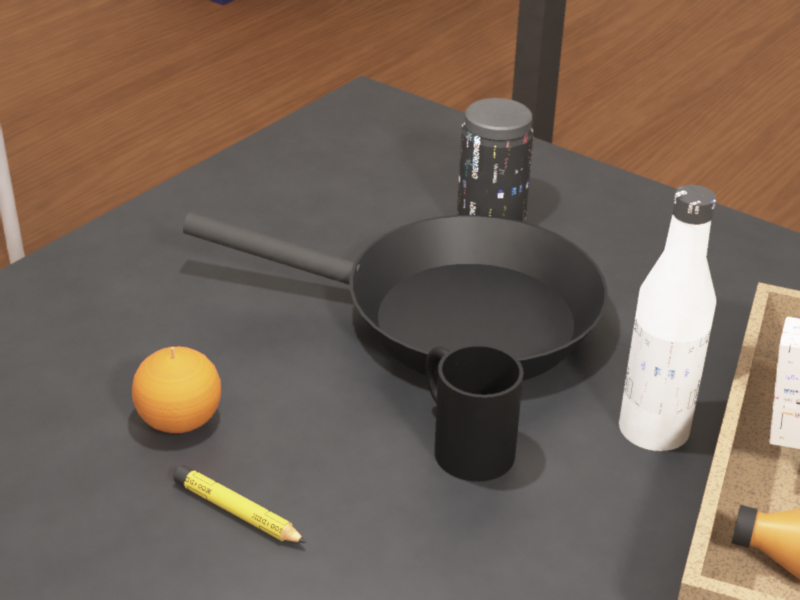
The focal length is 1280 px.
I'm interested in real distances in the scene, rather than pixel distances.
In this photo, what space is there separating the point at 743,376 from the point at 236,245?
48.3 cm

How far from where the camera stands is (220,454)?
105.9cm

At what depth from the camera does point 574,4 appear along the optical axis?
3.514 m

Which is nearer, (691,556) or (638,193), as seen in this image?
(691,556)

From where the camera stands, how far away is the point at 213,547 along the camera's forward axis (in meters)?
0.974

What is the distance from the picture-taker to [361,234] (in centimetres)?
133.8

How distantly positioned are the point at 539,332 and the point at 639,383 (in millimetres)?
170

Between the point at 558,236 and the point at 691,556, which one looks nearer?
the point at 691,556

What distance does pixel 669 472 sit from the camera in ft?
3.451

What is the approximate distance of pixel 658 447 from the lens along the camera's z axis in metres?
1.071

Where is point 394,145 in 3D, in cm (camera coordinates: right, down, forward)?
(-0.6, -18.1, 149.6)

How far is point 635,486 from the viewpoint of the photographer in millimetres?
1038

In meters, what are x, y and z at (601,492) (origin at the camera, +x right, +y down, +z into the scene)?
(0.162, 0.155, 1.031)

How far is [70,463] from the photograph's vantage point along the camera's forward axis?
3.433 feet

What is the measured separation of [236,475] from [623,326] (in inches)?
15.93

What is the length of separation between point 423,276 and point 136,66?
81.22 inches

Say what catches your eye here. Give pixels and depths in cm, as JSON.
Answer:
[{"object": "pan", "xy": [454, 285], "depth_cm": 125.8}, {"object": "marker", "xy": [236, 504], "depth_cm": 99.3}]

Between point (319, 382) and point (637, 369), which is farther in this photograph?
point (319, 382)
